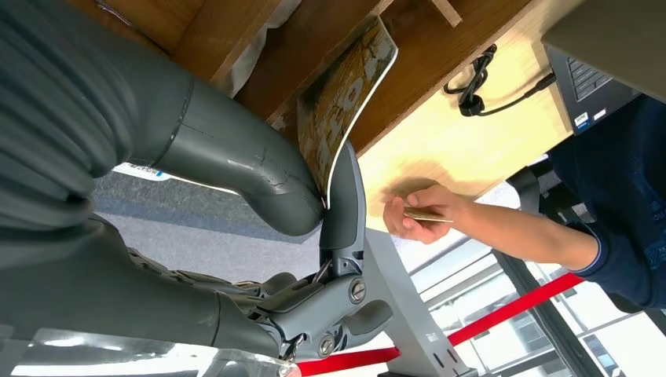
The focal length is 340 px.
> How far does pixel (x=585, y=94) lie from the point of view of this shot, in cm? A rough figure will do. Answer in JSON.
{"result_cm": 37}
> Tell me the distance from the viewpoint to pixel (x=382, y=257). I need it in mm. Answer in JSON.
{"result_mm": 1277}
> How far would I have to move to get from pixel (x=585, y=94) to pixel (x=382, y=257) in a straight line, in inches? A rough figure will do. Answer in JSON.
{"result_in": 39}
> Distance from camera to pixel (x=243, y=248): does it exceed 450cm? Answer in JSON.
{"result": false}
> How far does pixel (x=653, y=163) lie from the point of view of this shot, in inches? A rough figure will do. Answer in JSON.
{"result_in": 22}
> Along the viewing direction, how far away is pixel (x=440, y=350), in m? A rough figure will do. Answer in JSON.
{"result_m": 1.03}
